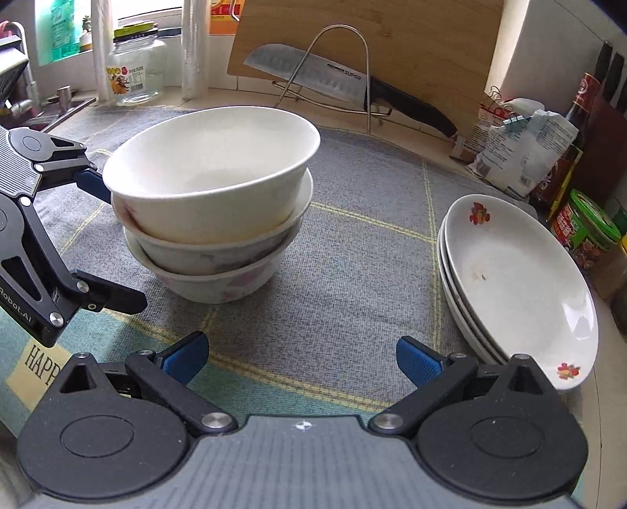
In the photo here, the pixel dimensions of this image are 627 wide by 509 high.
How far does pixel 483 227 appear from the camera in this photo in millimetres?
231

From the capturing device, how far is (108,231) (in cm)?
20.6

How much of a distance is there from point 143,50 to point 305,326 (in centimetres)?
50.0

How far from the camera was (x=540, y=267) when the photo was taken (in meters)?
0.215

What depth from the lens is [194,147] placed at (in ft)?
0.564

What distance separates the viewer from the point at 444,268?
183mm

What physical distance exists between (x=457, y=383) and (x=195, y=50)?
0.518m

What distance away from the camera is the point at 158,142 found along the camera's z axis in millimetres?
155

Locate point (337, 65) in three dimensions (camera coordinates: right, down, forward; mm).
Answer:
(44, -260, 309)

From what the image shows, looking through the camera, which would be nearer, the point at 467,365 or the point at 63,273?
the point at 467,365

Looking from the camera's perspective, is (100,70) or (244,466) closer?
(244,466)

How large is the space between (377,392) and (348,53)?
381mm

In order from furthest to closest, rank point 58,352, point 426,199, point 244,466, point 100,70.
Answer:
point 100,70 > point 426,199 > point 58,352 > point 244,466

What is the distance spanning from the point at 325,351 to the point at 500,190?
0.368m

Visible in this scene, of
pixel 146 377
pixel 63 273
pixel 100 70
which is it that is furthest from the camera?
pixel 100 70

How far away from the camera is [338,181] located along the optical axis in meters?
0.286

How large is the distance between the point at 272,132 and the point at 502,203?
223 mm

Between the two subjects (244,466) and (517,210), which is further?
(517,210)

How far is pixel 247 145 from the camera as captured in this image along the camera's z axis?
176 mm

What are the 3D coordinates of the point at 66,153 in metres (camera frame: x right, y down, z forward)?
(-0.186, -0.090, 0.159)

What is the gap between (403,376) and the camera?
0.165 metres

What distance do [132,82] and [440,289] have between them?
0.538 meters

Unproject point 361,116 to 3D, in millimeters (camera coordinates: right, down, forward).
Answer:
(93, -244, 418)
